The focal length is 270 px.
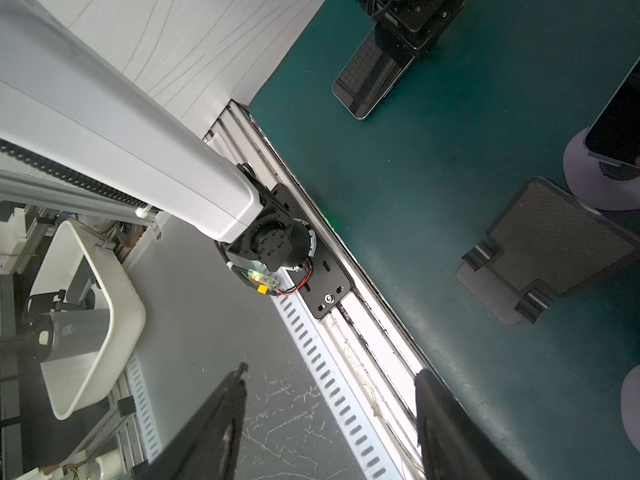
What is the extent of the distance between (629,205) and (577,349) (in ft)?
0.425

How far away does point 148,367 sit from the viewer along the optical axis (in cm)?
53.7

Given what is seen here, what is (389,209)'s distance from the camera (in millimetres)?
340

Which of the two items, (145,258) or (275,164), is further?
(145,258)

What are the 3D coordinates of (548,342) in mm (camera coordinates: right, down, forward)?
(214, 89, 245)

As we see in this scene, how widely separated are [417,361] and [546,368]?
0.116m

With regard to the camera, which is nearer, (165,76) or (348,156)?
(348,156)

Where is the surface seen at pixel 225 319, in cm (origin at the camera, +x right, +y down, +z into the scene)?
(-15.4, 12.2, 45.1)

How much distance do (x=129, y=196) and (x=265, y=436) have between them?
1.134 feet

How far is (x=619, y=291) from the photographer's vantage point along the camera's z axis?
225mm

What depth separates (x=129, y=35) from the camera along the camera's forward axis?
38.0 centimetres

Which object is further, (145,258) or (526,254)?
(145,258)

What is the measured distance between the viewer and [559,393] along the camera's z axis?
0.778 ft

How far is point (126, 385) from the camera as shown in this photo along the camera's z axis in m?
0.569

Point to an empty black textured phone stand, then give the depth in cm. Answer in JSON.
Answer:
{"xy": [551, 249], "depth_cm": 18.0}

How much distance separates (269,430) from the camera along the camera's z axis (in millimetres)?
380

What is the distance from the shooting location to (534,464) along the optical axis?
0.240 m

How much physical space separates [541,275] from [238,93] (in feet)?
1.792
